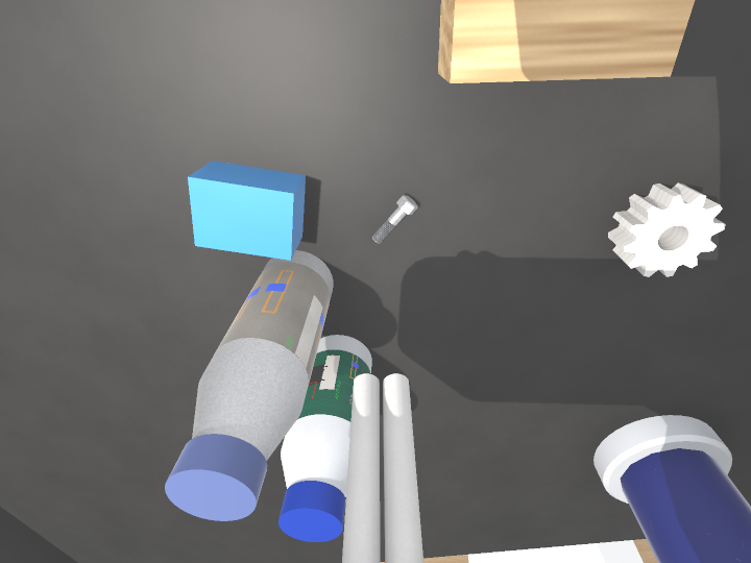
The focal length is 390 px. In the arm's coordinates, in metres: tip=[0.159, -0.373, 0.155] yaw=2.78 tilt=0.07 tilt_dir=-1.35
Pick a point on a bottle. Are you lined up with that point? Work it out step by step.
Bottle: pixel (252, 390)
Going straight down, the gripper lands at: (388, 230)
Gap right in the image ≈ -0.048 m
Gap up in the image ≈ -0.019 m
Image right, in the arm's axes = (cos(yaw), sin(yaw)) = (cos(2.78), sin(2.78)) = (-0.935, 0.354)
Image up, in the arm's axes = (-sin(yaw), cos(yaw)) = (-0.354, -0.935)
Move = gap right × image right + gap up × image up = -0.048 × (-0.935, 0.354) + (-0.019) × (-0.354, -0.935) = (0.052, 0.001) m
Target = tip + move = (0.159, -0.373) + (0.052, 0.001) = (0.211, -0.372) m
Length of the move = √(0.052² + 0.001²) = 0.052 m
Lined up (within 0.02 m)? 0.052 ≥ 0.02, so no
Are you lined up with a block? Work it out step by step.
Block: pixel (247, 210)
Going straight down, the gripper lands at: (388, 230)
Gap right in the image ≈ -0.068 m
Gap up in the image ≈ 0.022 m
Image right, in the arm's axes = (cos(yaw), sin(yaw)) = (cos(2.78), sin(2.78)) = (-0.935, 0.354)
Image up, in the arm's axes = (-sin(yaw), cos(yaw)) = (-0.354, -0.935)
Move = gap right × image right + gap up × image up = -0.068 × (-0.935, 0.354) + 0.022 × (-0.354, -0.935) = (0.056, -0.045) m
Target = tip + move = (0.159, -0.373) + (0.056, -0.045) = (0.215, -0.418) m
Length of the move = √(0.056² + (-0.045)²) = 0.072 m
Lined up (within 0.02 m)? 0.072 ≥ 0.02, so no
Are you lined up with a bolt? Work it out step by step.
Bolt: pixel (395, 217)
Going straight down, the gripper lands at: (388, 230)
Gap right in the image ≈ 0.004 m
Gap up in the image ≈ 0.011 m
Image right, in the arm's axes = (cos(yaw), sin(yaw)) = (cos(2.78), sin(2.78)) = (-0.935, 0.354)
Image up, in the arm's axes = (-sin(yaw), cos(yaw)) = (-0.354, -0.935)
Move = gap right × image right + gap up × image up = 0.004 × (-0.935, 0.354) + 0.011 × (-0.354, -0.935) = (-0.008, -0.009) m
Target = tip + move = (0.159, -0.373) + (-0.008, -0.009) = (0.151, -0.382) m
Length of the move = √((-0.008)² + (-0.009)²) = 0.012 m
Lined up (within 0.02 m)? 0.012 < 0.02, so yes
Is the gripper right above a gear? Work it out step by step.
Gear: pixel (659, 217)
Going straight down, the gripper lands at: (388, 230)
Gap right in the image ≈ 0.134 m
Gap up in the image ≈ 0.018 m
Image right, in the arm's axes = (cos(yaw), sin(yaw)) = (cos(2.78), sin(2.78)) = (-0.935, 0.354)
Image up, in the arm's axes = (-sin(yaw), cos(yaw)) = (-0.354, -0.935)
Move = gap right × image right + gap up × image up = 0.134 × (-0.935, 0.354) + 0.018 × (-0.354, -0.935) = (-0.132, 0.031) m
Target = tip + move = (0.159, -0.373) + (-0.132, 0.031) = (0.027, -0.342) m
Length of the move = √((-0.132)² + 0.031²) = 0.136 m
Lined up (within 0.02 m)? 0.136 ≥ 0.02, so no
